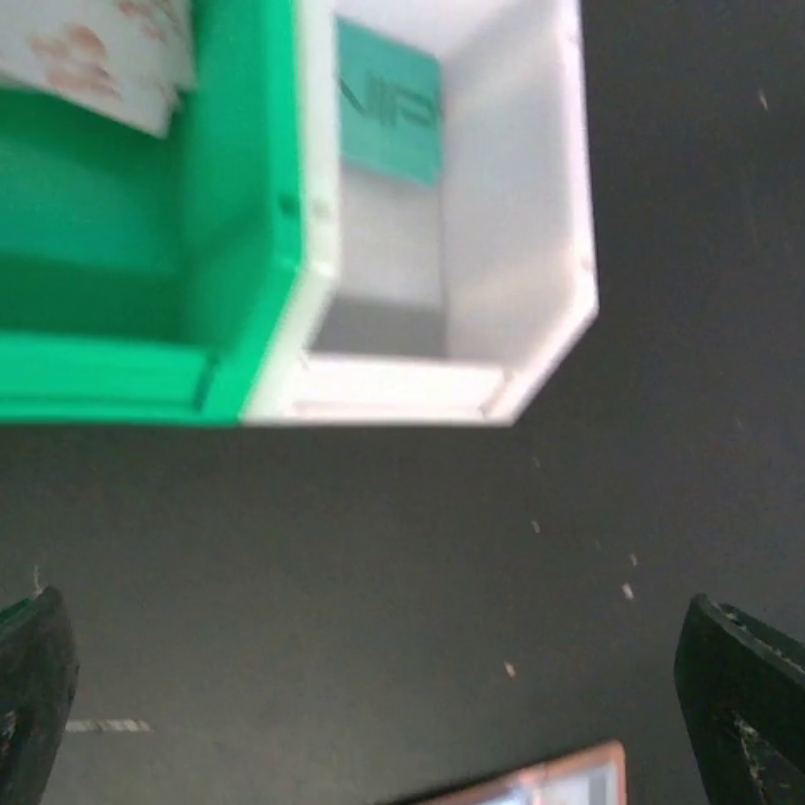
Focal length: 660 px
the green bin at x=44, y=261 left or right of hand	left
pre-approach gripper alignment for the teal card	0 in to the right, 3 in up
the green bin distance along gripper axis	5 in
forward reach from fingertips to the teal card	10 in
